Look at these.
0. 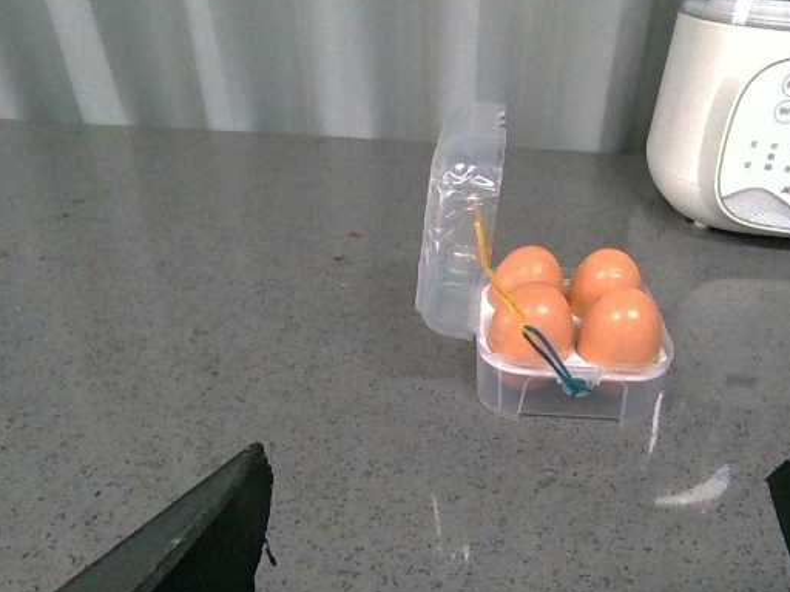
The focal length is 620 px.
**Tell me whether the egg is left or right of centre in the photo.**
right

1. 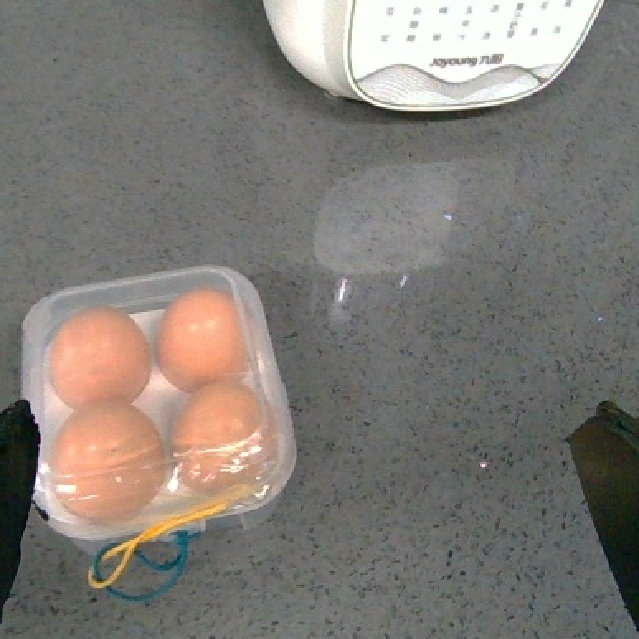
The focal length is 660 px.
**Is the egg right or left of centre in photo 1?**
left

